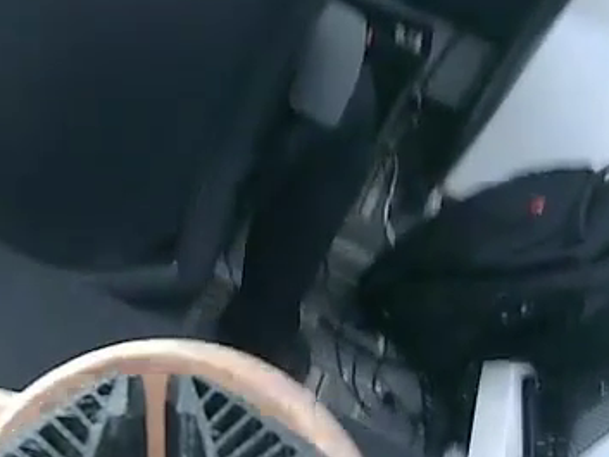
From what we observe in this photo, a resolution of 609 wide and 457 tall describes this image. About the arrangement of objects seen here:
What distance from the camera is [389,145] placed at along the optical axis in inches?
50.64

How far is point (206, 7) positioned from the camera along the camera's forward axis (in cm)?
50.6

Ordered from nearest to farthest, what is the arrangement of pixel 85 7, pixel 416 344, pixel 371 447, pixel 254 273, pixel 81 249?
pixel 371 447, pixel 85 7, pixel 81 249, pixel 254 273, pixel 416 344

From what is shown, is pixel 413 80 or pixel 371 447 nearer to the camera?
pixel 371 447

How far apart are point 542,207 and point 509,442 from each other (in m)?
0.277

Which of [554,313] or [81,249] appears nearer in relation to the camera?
[81,249]

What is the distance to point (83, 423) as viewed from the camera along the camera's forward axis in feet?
0.357

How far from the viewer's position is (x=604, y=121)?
1.131 meters

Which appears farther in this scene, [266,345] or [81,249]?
[266,345]

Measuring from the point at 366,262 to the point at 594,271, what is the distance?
32.1 centimetres

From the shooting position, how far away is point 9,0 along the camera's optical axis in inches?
20.20

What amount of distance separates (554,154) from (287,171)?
1.901ft

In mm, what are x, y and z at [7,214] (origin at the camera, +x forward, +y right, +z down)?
(618, -242, -12)

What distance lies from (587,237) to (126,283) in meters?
0.525

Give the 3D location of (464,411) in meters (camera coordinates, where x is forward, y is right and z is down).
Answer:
(0.945, 0.185, 0.214)

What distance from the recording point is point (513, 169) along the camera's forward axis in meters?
1.233

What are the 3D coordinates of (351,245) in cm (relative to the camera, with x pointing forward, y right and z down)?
(114.5, 6.6, 2.5)

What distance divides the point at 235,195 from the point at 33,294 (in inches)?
9.78

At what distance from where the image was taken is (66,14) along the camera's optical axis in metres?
0.512

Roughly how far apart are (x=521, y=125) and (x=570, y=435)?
52.4 cm

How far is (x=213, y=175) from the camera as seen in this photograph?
0.602 m

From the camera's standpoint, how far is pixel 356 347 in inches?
40.30

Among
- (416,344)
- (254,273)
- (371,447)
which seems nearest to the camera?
(371,447)
